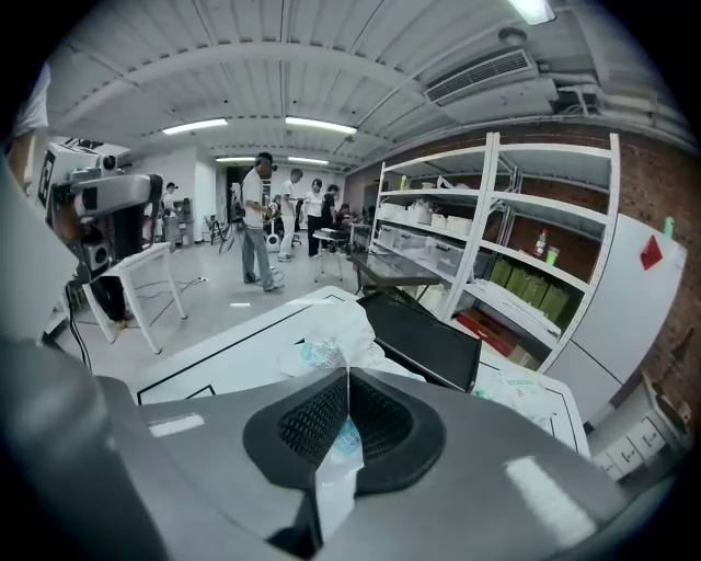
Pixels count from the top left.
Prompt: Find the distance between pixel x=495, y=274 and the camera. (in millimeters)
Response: 1286 millimeters

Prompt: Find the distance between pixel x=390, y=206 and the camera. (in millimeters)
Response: 2444 millimeters

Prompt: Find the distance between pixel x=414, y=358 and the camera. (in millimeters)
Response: 232 millimeters

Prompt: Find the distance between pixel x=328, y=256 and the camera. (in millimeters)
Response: 3683 millimeters

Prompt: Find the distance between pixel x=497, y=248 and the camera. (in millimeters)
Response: 1090 millimeters

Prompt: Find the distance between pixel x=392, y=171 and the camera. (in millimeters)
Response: 2530 millimeters

